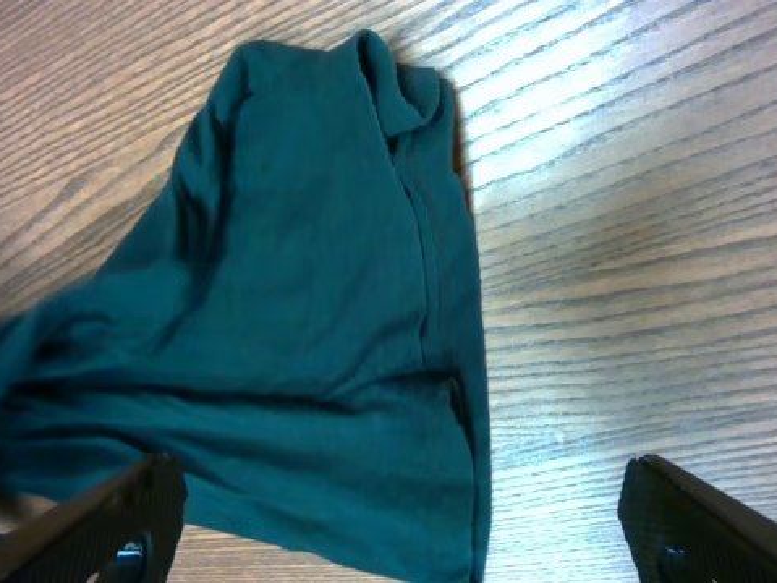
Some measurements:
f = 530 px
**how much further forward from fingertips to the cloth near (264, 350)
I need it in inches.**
6.3in forward.

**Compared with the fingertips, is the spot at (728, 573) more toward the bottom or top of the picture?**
The spot at (728, 573) is closer to the bottom edge than the fingertips.

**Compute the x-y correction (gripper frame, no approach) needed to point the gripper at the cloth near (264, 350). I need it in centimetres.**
The gripper should go 7.2cm left and 7.0cm down.

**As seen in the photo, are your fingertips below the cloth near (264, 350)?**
Yes.

